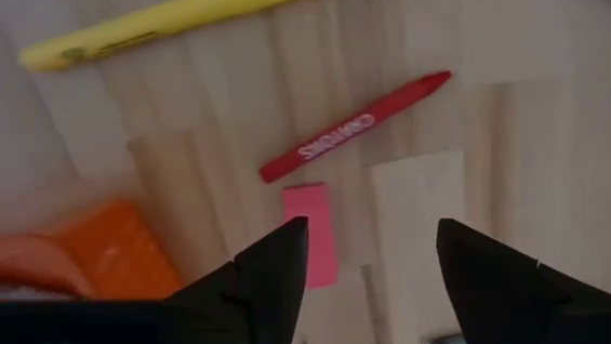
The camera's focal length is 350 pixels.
**Someone sharing the camera's viewpoint is told to glance toward the yellow stick at pixel [173, 16]. With 12 o'clock straight ahead, should they glance nearer 3 o'clock or 9 o'clock?**
9 o'clock

**Scanning the picture right to left like Arabic text, which would you reach first, the yellow stick at pixel [173, 16] or the red crayon at pixel [352, 130]?**
the red crayon

